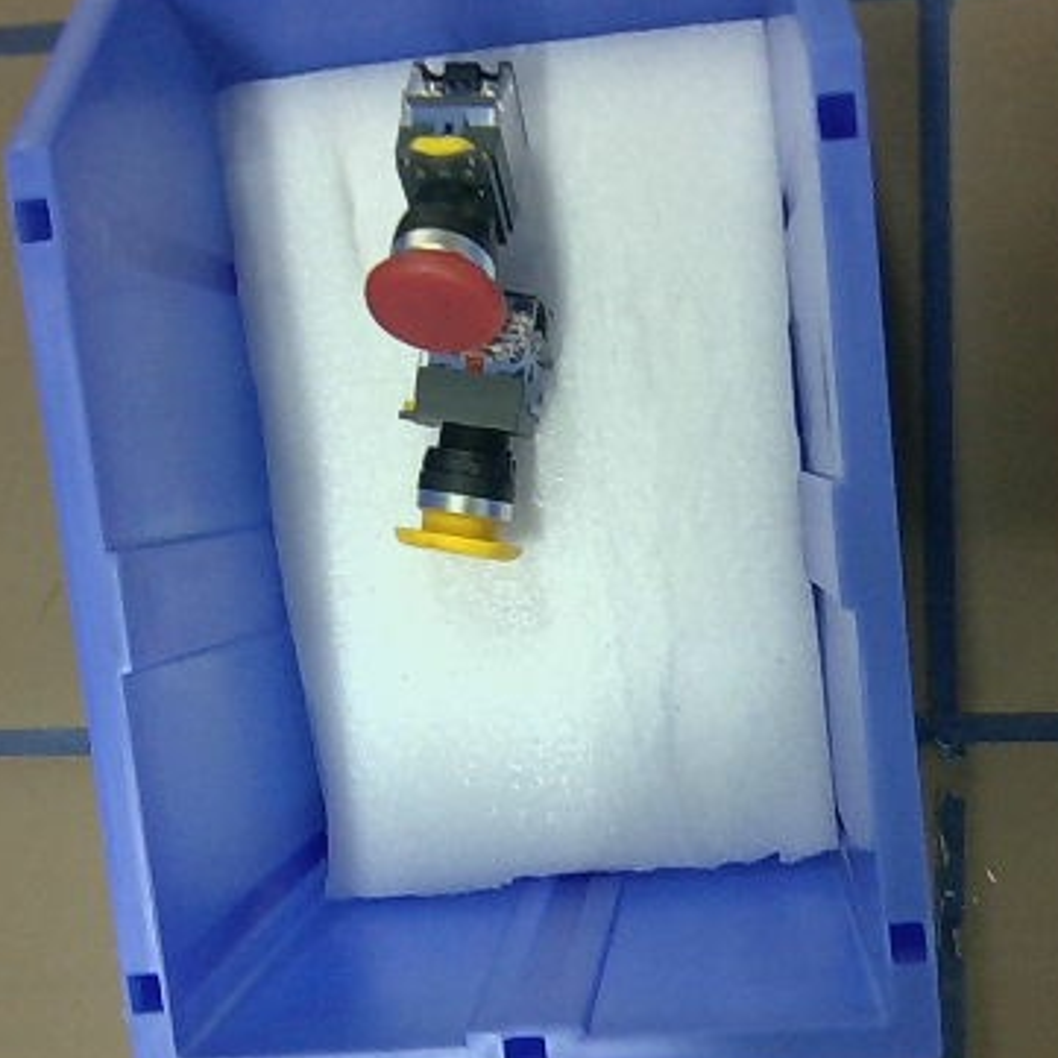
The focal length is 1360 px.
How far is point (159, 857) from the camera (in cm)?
35.1
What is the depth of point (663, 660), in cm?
43.1
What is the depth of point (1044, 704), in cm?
45.5
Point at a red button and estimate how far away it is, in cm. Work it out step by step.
Location: (432, 300)
Endpoints: (367, 300), (502, 300)
Span in the image = 502 - 367 = 135 px
True span ~ 3.7 cm
Depth = focal length * true span / span in the image = 1360 * 3.7 / 135 = 37.3 cm
